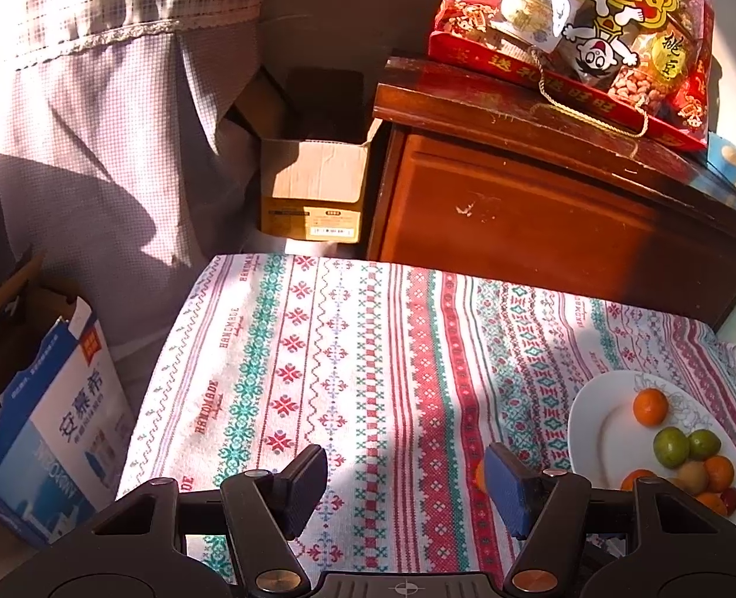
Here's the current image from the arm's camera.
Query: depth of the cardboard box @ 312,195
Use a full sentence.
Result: Looking through the camera, the cardboard box @ 312,195 is about 511 mm away.
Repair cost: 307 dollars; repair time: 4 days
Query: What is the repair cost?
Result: 307 dollars
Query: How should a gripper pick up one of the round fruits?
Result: Gently, with a light squeeze around its sides.
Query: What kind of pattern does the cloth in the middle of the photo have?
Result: It has stripes made up of decorative bands, with shapes such as flowers and zigzags.
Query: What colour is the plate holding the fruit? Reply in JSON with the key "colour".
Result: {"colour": "white"}
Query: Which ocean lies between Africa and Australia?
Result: The Indian Ocean lies between Africa and Australia.
